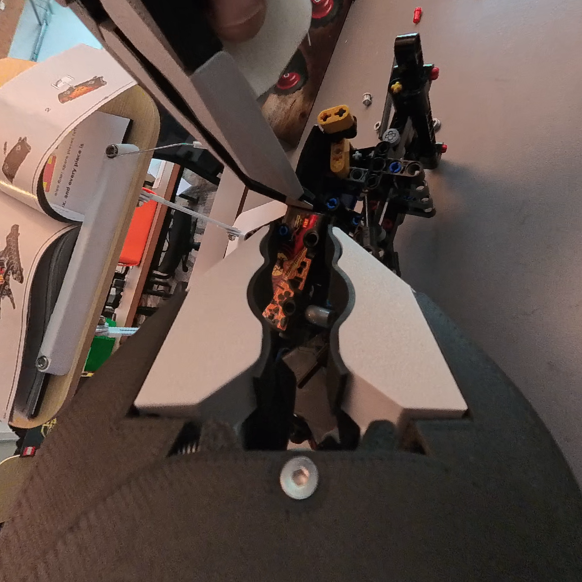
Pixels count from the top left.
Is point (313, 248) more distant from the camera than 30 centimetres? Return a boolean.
false

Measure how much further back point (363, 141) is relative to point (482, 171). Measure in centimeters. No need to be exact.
Point (363, 141) is farther by 9 centimetres.

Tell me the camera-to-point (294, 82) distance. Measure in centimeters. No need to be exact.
The camera is 33 centimetres from point (294, 82).

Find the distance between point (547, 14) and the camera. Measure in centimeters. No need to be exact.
It's roughly 15 centimetres from the lens.

